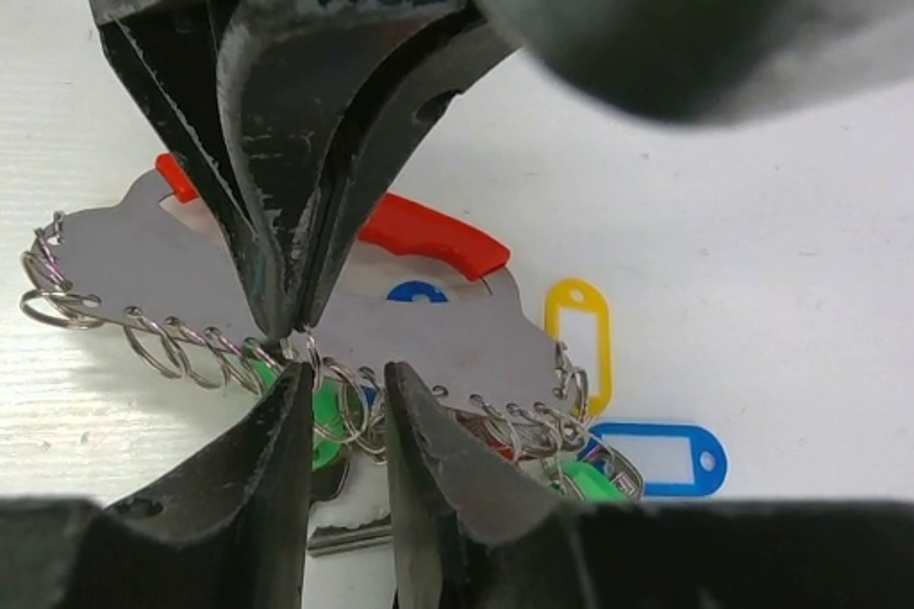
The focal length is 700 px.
The approach-axis offset between the TCP and the blue tag @ (709, 458) is 0.7 inches.
The gripper's remaining advance to be level with the yellow tag @ (575, 304) is 2.5 inches.
To center on the blue tag @ (709, 458), the arm must translate right.
